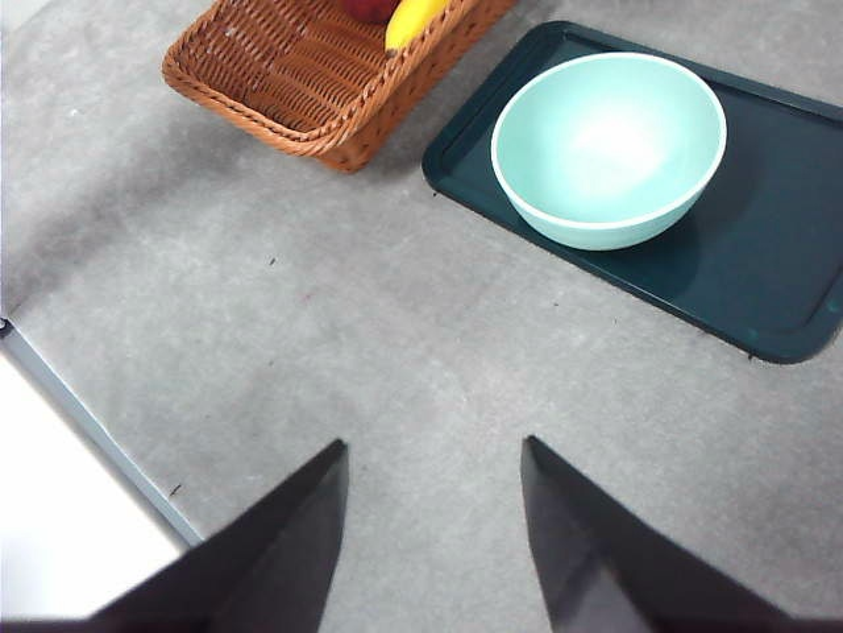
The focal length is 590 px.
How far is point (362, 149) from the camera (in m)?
0.410
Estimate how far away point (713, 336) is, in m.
0.315
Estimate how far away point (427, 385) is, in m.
0.341
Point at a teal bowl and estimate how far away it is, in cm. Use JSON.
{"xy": [610, 144], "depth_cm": 37.2}
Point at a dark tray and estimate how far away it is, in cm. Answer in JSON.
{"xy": [747, 269], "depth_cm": 32.3}
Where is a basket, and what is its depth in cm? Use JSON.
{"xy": [294, 71], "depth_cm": 48.2}
